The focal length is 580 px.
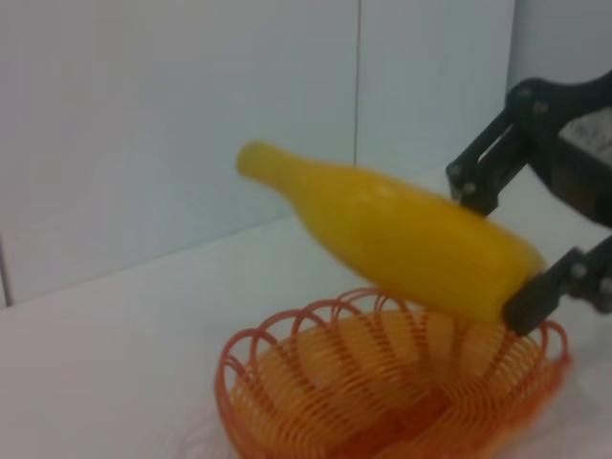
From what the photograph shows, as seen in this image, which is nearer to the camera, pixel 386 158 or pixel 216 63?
pixel 216 63

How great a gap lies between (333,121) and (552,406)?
37.6cm

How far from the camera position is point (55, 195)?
1.358 ft

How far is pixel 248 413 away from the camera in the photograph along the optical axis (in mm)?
268

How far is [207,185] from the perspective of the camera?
1.672 ft

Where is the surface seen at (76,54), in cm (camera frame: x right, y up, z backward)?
(-15.0, 12.0, -39.6)

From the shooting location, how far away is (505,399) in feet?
0.937

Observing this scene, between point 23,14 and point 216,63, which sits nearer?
point 23,14

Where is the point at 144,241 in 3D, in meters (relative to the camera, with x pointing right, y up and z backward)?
(-0.127, -0.007, -0.481)

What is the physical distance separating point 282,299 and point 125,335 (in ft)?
0.364

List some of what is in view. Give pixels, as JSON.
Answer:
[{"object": "banana", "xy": [402, 240]}]

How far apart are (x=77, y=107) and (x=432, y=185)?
1.454 ft

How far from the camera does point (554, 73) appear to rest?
822 millimetres

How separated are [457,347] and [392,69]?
0.417 metres

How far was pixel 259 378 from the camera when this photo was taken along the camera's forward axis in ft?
0.912

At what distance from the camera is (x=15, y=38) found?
36.5 cm

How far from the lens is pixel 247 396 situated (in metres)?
0.271

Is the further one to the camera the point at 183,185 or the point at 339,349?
the point at 183,185
